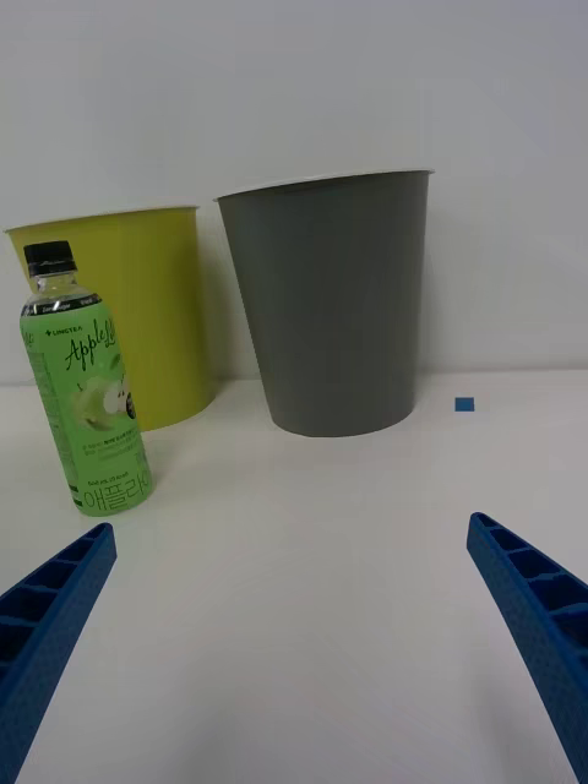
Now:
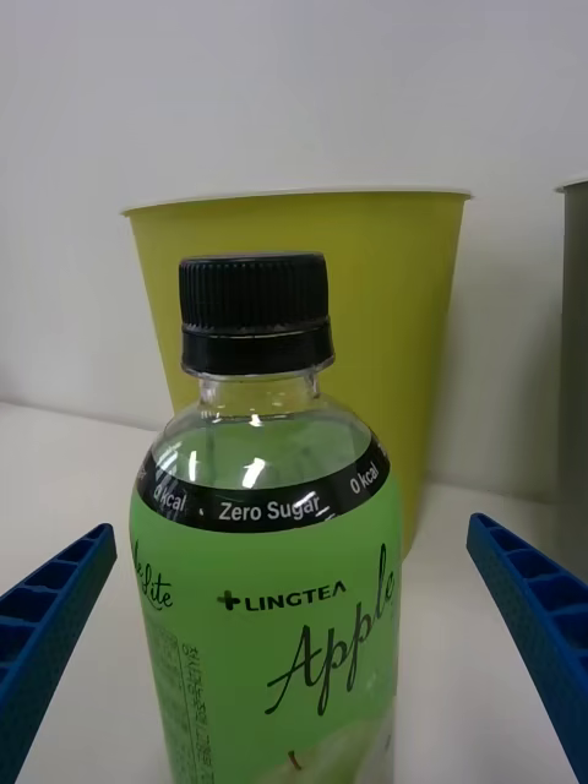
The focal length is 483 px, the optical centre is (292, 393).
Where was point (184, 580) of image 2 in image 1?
[35, 330]
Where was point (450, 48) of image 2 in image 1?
[183, 122]
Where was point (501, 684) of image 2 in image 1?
[229, 438]
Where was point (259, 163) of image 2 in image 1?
[89, 191]
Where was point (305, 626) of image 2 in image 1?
[71, 339]
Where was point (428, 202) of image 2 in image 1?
[155, 213]
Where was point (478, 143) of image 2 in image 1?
[209, 173]
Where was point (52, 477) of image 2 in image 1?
out of view
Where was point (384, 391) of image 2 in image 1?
[156, 308]
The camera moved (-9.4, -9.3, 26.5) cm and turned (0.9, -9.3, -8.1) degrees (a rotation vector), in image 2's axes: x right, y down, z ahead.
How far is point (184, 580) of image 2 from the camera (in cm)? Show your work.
Same point in image 1: (35, 330)
Lens distortion: small
With the camera's turn undone = (35, 330) rotated by (-0.9, 9.3, 8.1) degrees = (138, 314)
Disparity in y = 314 − 580 = -266 px
Pixels from centre = 314 − 393 = -79 px
Depth = (focal length × move down − pixels from centre × move ahead) ÷ disparity = (483 × (-9.3) − (-79) × 26.5) ÷ (-266) = (-4491.9 − (-2093.5)) ÷ (-266) = -2398.4 ÷ (-266) = 9.0 cm
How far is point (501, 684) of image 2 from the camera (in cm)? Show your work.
Same point in image 1: (229, 438)
Lens distortion: small
With the camera's turn undone = (229, 438) rotated by (-0.9, 9.3, 8.1) degrees = (301, 441)
Disparity in y = 441 − 684 = -243 px
Pixels from centre = 441 − 393 = 48 px
Depth = (focal length × move down − pixels from centre × move ahead) ÷ disparity = (483 × (-9.3) − 48 × 26.5) ÷ (-243) = (-4491.9 − 1272) ÷ (-243) = -5763.9 ÷ (-243) = 23.7 cm
